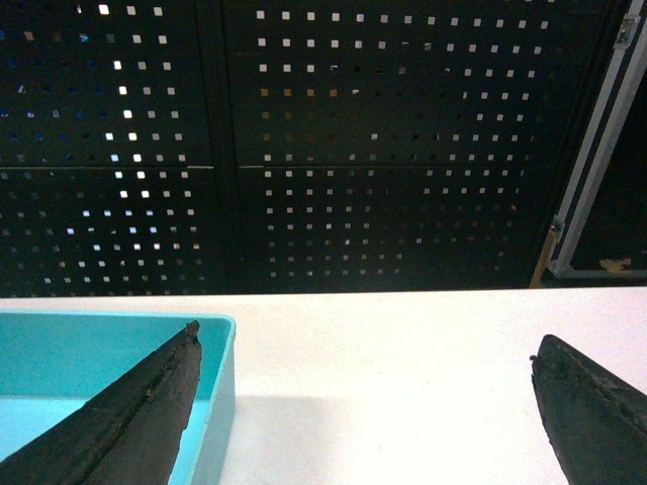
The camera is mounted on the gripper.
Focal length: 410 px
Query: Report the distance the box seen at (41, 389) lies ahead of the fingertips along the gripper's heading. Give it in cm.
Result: 18.2 centimetres
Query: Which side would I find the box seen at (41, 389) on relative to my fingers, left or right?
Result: Left
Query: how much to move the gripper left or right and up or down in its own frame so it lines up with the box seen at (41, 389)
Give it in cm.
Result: 28.5 centimetres left / 23.5 centimetres down
